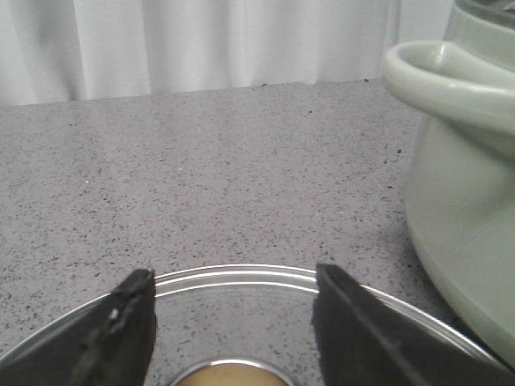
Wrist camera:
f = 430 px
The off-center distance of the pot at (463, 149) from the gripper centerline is 8.7 cm to the right.
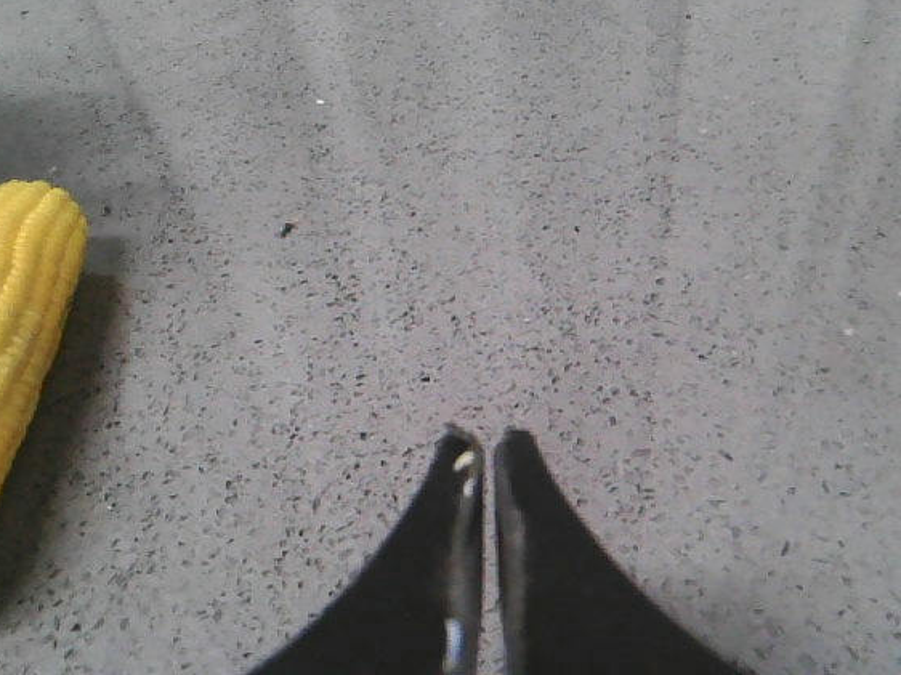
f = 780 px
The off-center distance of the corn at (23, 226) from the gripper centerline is 14.8 cm to the left.
